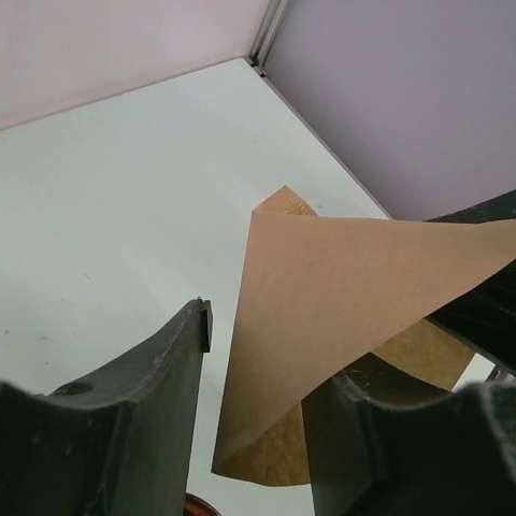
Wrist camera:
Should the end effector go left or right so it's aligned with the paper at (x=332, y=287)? right
